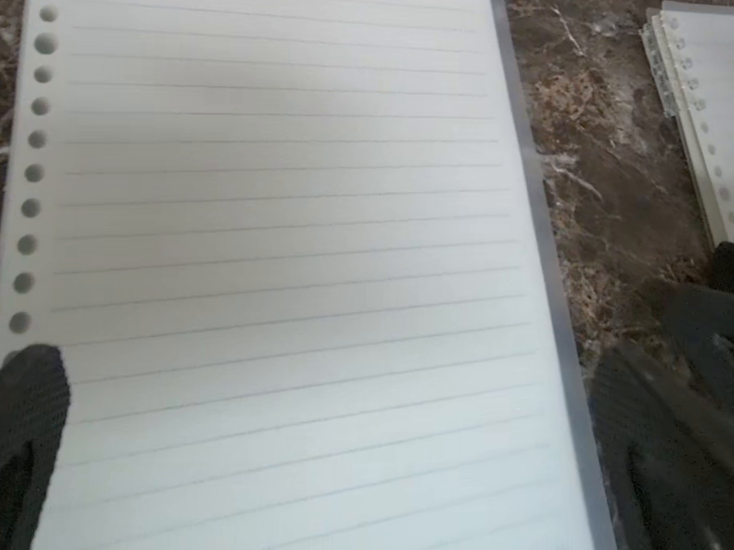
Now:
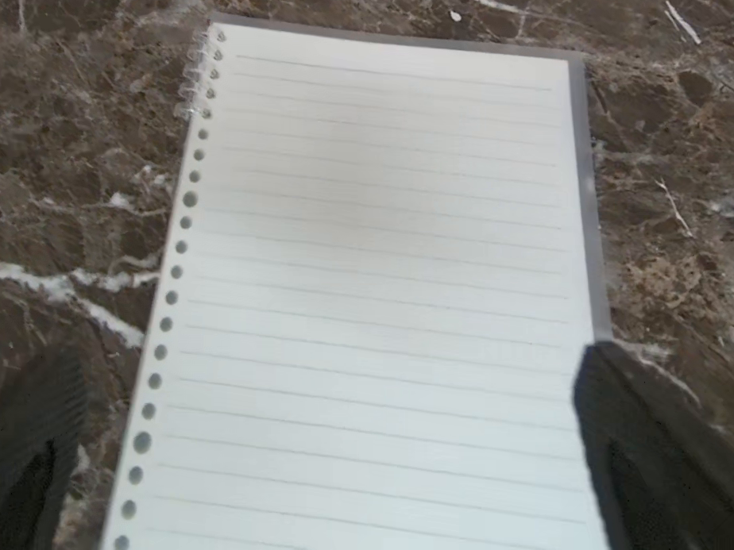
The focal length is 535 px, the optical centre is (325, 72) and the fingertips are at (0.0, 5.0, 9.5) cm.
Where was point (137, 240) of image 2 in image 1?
out of view
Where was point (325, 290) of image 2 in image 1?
[245, 138]
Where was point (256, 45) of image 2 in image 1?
out of view
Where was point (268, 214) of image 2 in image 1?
[161, 57]
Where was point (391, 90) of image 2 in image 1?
out of view
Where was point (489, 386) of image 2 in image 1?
[435, 213]
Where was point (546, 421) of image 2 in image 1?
[494, 238]
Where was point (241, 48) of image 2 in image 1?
out of view
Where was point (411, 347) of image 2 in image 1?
[353, 186]
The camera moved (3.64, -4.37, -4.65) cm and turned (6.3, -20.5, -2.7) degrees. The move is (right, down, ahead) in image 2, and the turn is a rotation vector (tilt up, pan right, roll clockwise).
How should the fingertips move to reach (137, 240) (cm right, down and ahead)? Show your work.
In image 1: out of view, so can't triangulate
Estimated depth: about 23.5 cm
Right of the camera: about -8.3 cm
Down from the camera: about 6.9 cm
Offset = (right, down, depth) - fingertips = (-8.3, 6.9, 23.5) - (0.0, 5.0, 9.5) = (-8.3, 1.9, 14.0) cm
Between the fingers? no
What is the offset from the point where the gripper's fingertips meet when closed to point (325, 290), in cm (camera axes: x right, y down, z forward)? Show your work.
In image 1: (245, 138)
Lens distortion: small
Without the rotation = (245, 138) rotated by (-6.3, 20.5, 2.7) degrees = (435, 201)
Disparity in x = 435 - 325 = 110 px
Pixels from centre = 435 - 325 = 110 px
Depth = (focal length * move right - pixels from centre * move ahead) / disparity = (535 * 3.64 - 110 * (-4.65)) / 110 = (1947.4 - (-511.5)) / 110 = 2458.9 / 110 = 22.4 cm
Right of the camera: about 0.0 cm
Down from the camera: about 8.5 cm
Offset = (right, down, depth) - fingertips = (0.0, 8.5, 22.4) - (0.0, 5.0, 9.5) = (0.0, 3.5, 12.9) cm
Between the fingers? no
